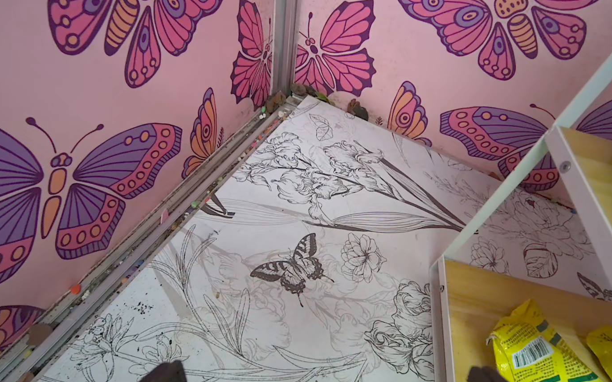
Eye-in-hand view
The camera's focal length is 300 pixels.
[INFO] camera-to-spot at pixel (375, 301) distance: 326 mm
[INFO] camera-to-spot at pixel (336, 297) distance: 324 mm
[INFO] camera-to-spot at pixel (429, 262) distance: 366 mm
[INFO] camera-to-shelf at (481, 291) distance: 306 mm
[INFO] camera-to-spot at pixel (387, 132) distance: 524 mm
